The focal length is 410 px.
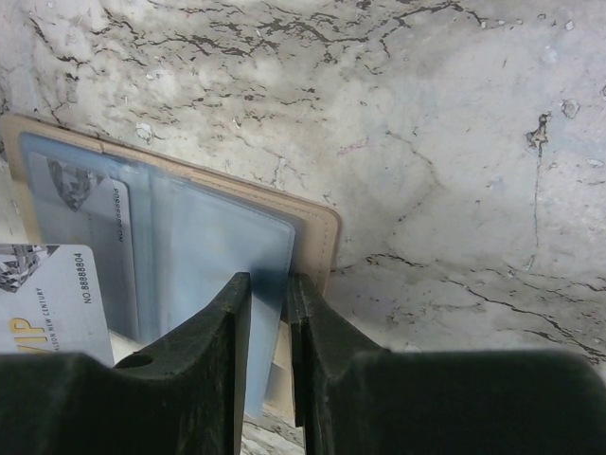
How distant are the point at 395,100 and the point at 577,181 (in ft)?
0.170

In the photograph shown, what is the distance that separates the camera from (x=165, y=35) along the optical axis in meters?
0.136

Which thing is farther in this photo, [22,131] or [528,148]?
[22,131]

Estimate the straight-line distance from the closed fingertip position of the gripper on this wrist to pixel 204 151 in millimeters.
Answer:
53

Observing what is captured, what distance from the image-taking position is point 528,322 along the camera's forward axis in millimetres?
128

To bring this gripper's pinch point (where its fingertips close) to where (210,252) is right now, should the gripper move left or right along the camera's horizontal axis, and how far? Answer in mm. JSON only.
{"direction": "left", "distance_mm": 24}

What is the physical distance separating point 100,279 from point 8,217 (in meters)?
0.079

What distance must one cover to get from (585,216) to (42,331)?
0.188m

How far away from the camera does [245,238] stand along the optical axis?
151 millimetres

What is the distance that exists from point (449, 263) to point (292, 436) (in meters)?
0.123

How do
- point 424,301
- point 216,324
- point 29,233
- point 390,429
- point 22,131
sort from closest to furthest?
point 390,429, point 216,324, point 424,301, point 22,131, point 29,233

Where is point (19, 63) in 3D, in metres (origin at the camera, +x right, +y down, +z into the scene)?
(-0.120, -0.069, 0.168)

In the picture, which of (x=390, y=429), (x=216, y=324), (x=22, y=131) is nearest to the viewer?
(x=390, y=429)

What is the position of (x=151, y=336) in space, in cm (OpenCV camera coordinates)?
(-7.3, 5.2, 19.4)

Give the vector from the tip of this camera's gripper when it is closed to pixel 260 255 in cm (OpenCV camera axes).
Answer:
(-0.4, -0.9, 0.2)

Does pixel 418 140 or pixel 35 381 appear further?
pixel 418 140

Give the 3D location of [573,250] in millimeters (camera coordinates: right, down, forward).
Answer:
(75, 6, 115)

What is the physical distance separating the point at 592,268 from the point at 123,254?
0.169 meters

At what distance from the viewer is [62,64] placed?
0.521 ft

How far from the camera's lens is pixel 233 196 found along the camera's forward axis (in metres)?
0.150

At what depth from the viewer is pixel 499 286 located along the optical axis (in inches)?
4.98

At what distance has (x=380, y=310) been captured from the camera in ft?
0.483

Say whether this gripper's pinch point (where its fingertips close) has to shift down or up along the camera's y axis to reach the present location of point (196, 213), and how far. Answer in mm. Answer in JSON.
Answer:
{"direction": "up", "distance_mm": 25}

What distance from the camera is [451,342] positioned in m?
0.141

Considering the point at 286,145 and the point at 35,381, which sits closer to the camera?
the point at 35,381

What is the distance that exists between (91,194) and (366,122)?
117 millimetres

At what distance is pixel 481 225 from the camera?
0.398ft
